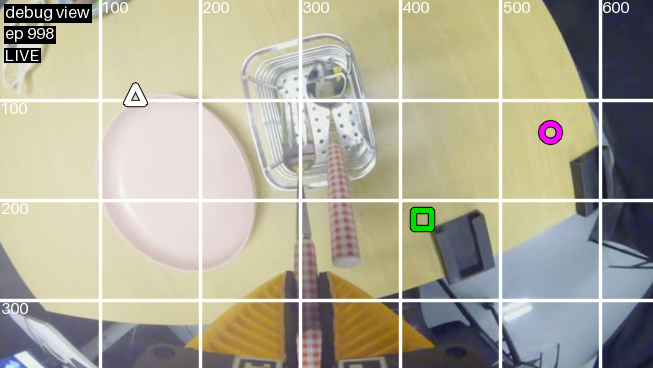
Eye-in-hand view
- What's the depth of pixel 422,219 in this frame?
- The range from the camera to pixel 422,219 is 31.3 centimeters.
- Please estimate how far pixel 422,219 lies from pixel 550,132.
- Straight-line distance, pixel 422,219 to pixel 550,132: 19.2 centimeters.
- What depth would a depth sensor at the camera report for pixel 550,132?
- Looking through the camera, pixel 550,132 is about 27.9 centimeters away.
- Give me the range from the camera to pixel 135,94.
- The depth of pixel 135,94 is 29.2 centimeters.
